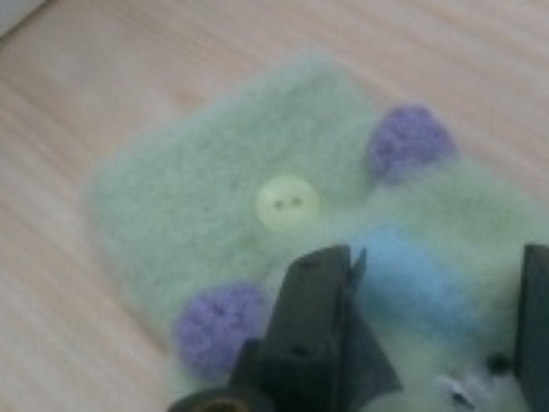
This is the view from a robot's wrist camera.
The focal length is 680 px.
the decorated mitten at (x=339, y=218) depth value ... 11.1 cm.
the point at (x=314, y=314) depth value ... 7.8 cm.
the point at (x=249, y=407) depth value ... 6.8 cm.
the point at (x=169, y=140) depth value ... 14.4 cm.
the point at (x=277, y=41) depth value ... 16.2 cm.
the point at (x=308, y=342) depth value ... 7.2 cm.
